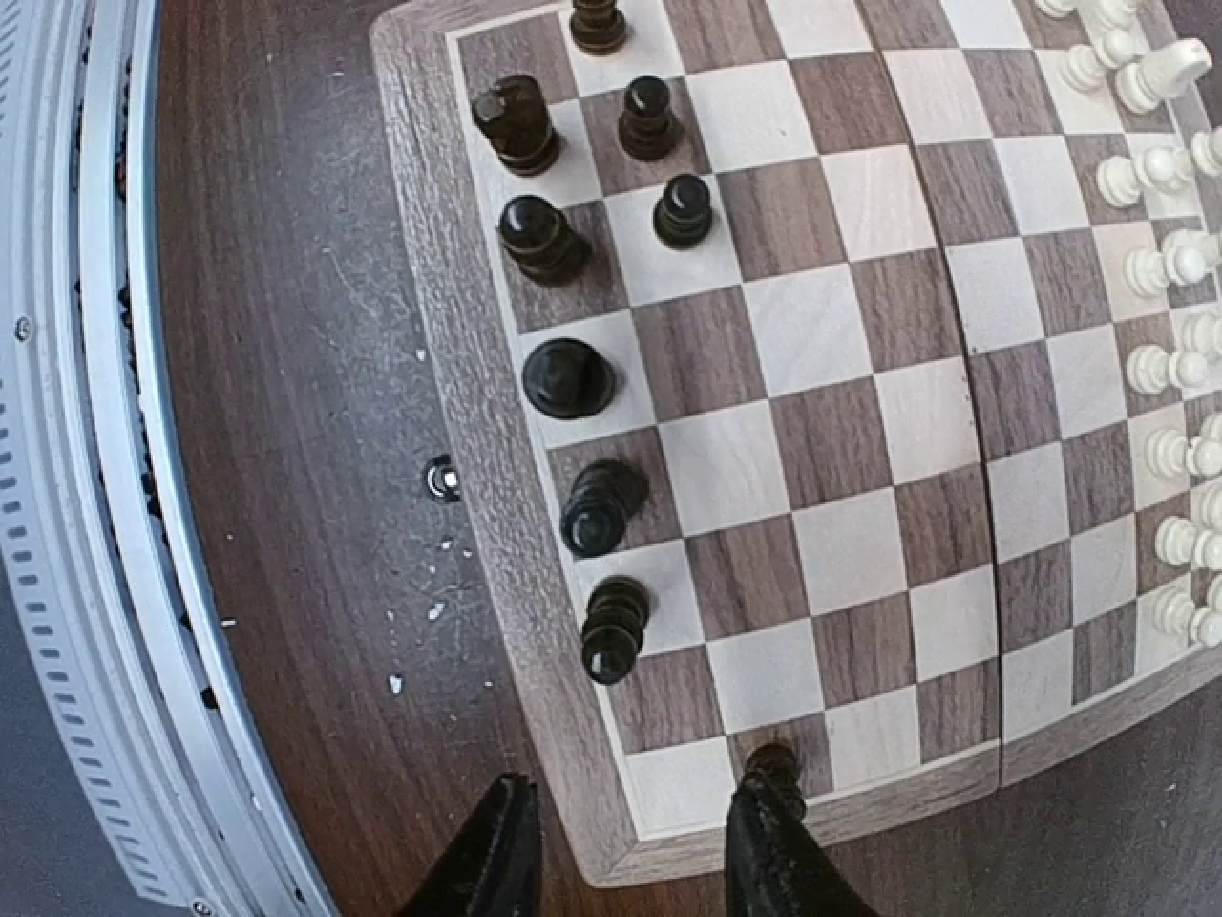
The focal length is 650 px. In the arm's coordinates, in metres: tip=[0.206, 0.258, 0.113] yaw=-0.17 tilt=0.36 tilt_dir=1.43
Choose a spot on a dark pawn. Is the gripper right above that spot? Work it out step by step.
Dark pawn: at (617, 612)
Spot straight below the gripper: (633, 637)
Gap right in the picture ≈ -0.003 m
Gap up in the picture ≈ 0.015 m
Picture right, in the arm's axes = (cos(yaw), sin(yaw)) = (cos(-0.17), sin(-0.17)) = (0.986, -0.169)
Picture up, in the arm's axes = (-sin(yaw), cos(yaw)) = (0.169, 0.986)
Move = gap right · picture right + gap up · picture up = -0.003 · (0.986, -0.169) + 0.015 · (0.169, 0.986) = (0.000, 0.015) m
Goal = tip + move = (0.206, 0.258) + (0.000, 0.015) = (0.206, 0.273) m
Distance to move = √(0.000² + 0.015²) = 0.015 m
Lined up (within 0.02 m)? 0.015 < 0.02, so yes
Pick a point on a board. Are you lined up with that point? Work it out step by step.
Board: at (884, 428)
Spot straight below the gripper: (633, 637)
Gap right in the picture ≈ 0.069 m
Gap up in the picture ≈ 0.055 m
Picture right, in the arm's axes = (cos(yaw), sin(yaw)) = (cos(-0.17), sin(-0.17)) = (0.986, -0.169)
Picture up, in the arm's axes = (-sin(yaw), cos(yaw)) = (0.169, 0.986)
Move = gap right · picture right + gap up · picture up = 0.069 · (0.986, -0.169) + 0.055 · (0.169, 0.986) = (0.077, 0.043) m
Goal = tip + move = (0.206, 0.258) + (0.077, 0.043) = (0.283, 0.301) m
Distance to move = √(0.077² + 0.043²) = 0.088 m
Lined up (within 0.02 m)? 0.088 ≥ 0.02, so no
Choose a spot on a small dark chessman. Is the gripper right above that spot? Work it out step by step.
Small dark chessman: at (510, 113)
Spot straight below the gripper: (633, 637)
Gap right in the picture ≈ -0.024 m
Gap up in the picture ≈ 0.126 m
Picture right, in the arm's axes = (cos(yaw), sin(yaw)) = (cos(-0.17), sin(-0.17)) = (0.986, -0.169)
Picture up, in the arm's axes = (-sin(yaw), cos(yaw)) = (0.169, 0.986)
Move = gap right · picture right + gap up · picture up = -0.024 · (0.986, -0.169) + 0.126 · (0.169, 0.986) = (-0.002, 0.128) m
Goal = tip + move = (0.206, 0.258) + (-0.002, 0.128) = (0.204, 0.386) m
Distance to move = √((-0.002)² + 0.128²) = 0.128 m
Lined up (within 0.02 m)? 0.128 ≥ 0.02, so no
